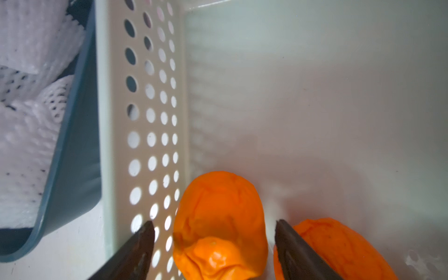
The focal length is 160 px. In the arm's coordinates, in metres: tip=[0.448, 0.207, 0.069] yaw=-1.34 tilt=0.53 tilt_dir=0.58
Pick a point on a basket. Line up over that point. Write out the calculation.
Basket: pixel (145, 97)
Spot straight below the gripper: (217, 229)
Gap right in the image ~ -0.048 m
Gap up in the image ~ 0.076 m
Image right, in the arm's axes = (cos(yaw), sin(yaw)) = (cos(-1.34), sin(-1.34)) = (0.229, -0.973)
Image up, in the arm's axes = (-sin(yaw), cos(yaw)) = (0.973, 0.229)
Move = gap right * image right + gap up * image up = -0.048 * (0.229, -0.973) + 0.076 * (0.973, 0.229) = (0.063, 0.064) m
Goal = tip + move = (0.448, 0.207) + (0.063, 0.064) = (0.511, 0.271) m
Length of the move = sqrt(0.063**2 + 0.064**2) = 0.090 m
Lined up before the move (within 0.02 m)? 0.090 >= 0.02, so no
